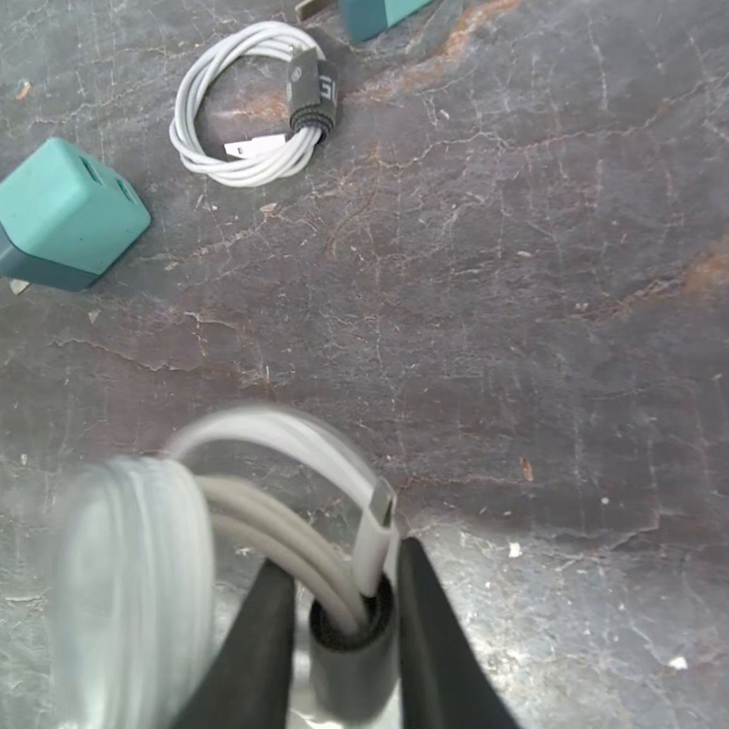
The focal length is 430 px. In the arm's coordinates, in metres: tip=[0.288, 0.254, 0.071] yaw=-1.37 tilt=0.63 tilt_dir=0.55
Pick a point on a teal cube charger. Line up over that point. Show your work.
Teal cube charger: pixel (63, 215)
Where the gripper would land: (342, 578)
Offset right in the image ≈ -0.104 m
Offset up in the image ≈ 0.095 m
Image right, in the arm's axes = (cos(yaw), sin(yaw)) = (cos(-1.37), sin(-1.37)) = (0.199, -0.980)
Image up, in the arm's axes = (-sin(yaw), cos(yaw)) = (0.980, 0.199)
Move = offset right × image right + offset up × image up = -0.104 × (0.199, -0.980) + 0.095 × (0.980, 0.199) = (0.072, 0.121) m
Goal = tip + move = (0.288, 0.254) + (0.072, 0.121) = (0.360, 0.375) m
Distance to move = √(0.072² + 0.121²) = 0.141 m
Lined up before moving (within 0.02 m)? 0.141 ≥ 0.02, so no
